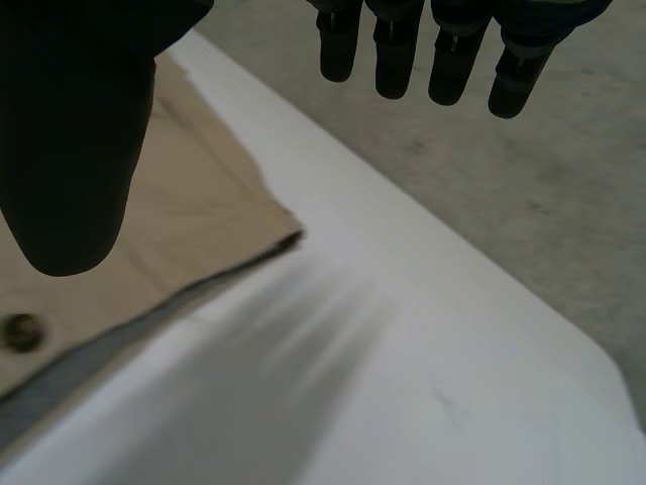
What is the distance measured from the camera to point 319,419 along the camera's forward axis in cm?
24.8

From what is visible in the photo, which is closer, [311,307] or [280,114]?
[311,307]

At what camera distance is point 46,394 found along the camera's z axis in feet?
0.60

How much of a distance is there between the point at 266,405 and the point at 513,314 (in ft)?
1.34

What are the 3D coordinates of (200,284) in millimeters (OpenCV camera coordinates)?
(-84, 32, 281)

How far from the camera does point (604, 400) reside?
1.575ft

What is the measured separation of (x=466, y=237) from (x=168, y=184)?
0.51 meters

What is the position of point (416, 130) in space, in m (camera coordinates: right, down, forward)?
(0.159, -0.178, 0.653)

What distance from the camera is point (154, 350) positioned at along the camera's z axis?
0.741ft

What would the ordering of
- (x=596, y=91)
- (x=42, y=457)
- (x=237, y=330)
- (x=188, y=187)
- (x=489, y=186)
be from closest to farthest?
(x=42, y=457) < (x=237, y=330) < (x=188, y=187) < (x=596, y=91) < (x=489, y=186)

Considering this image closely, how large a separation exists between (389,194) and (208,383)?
0.46 m

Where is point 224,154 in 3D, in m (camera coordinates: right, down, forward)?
(-0.089, -0.080, 0.372)

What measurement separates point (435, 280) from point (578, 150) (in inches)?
11.50

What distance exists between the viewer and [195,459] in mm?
194

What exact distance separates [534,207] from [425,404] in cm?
42.1

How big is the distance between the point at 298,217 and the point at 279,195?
0.04 meters

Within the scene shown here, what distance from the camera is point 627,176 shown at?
21.00 inches

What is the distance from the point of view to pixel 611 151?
534mm

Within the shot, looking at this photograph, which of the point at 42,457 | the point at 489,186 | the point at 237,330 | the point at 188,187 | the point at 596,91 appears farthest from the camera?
the point at 489,186

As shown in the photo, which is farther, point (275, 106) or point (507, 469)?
point (275, 106)

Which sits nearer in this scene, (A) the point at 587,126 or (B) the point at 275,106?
(A) the point at 587,126

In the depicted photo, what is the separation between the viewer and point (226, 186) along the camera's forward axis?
34.4 centimetres

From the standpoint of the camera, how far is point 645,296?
562 millimetres
